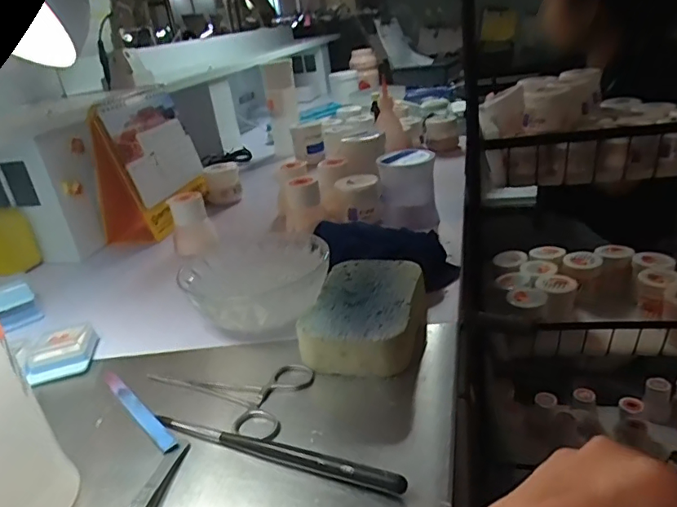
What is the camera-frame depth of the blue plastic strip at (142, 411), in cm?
34.1
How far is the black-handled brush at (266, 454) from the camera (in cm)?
29.0
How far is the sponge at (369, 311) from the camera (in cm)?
39.2
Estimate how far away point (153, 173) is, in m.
0.630
